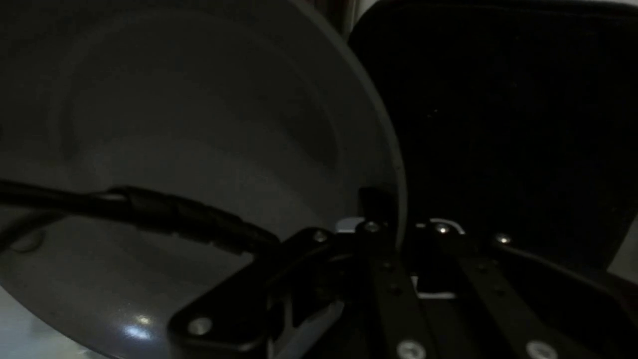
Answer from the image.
Let me know the depth of the point at (493, 290). Answer in meters.
around 0.090 m
Locate a pan with one point.
(199, 124)
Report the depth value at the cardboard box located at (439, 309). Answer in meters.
I can't answer that: there isn't a cardboard box in the photo.
